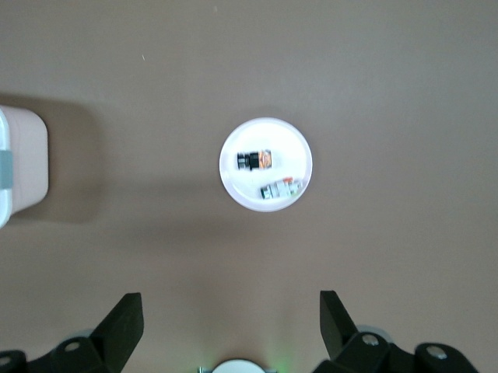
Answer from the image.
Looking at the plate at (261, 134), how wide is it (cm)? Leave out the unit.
18.5
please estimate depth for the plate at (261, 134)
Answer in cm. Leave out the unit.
60.2
